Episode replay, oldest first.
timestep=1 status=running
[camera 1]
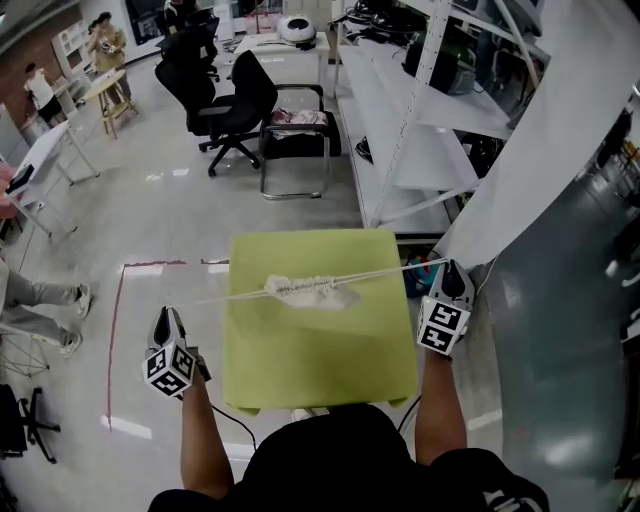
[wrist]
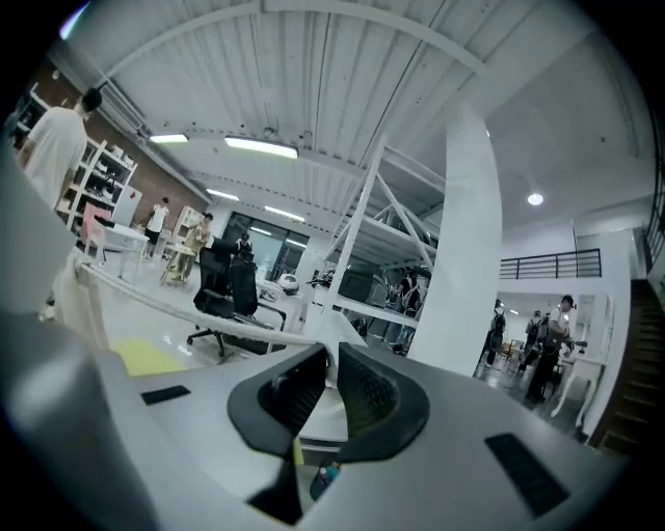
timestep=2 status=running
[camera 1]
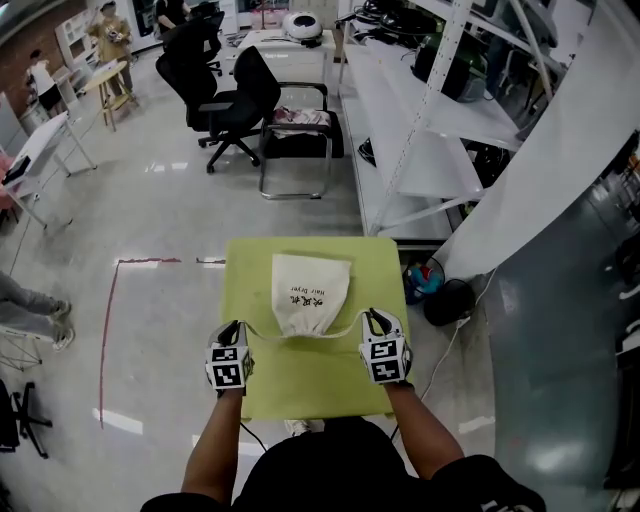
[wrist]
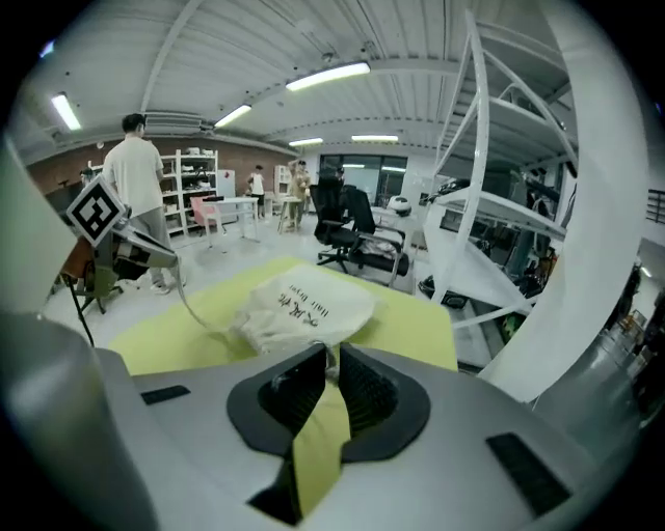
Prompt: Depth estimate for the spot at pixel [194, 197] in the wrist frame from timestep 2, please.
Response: About 269 cm.

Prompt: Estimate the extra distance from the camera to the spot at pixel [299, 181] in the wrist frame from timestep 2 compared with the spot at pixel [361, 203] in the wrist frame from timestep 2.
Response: About 187 cm.

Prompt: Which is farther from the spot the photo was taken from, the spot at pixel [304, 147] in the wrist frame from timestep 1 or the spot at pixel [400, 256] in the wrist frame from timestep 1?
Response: The spot at pixel [304, 147] in the wrist frame from timestep 1.

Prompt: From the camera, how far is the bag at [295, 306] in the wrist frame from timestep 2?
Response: About 32 cm.

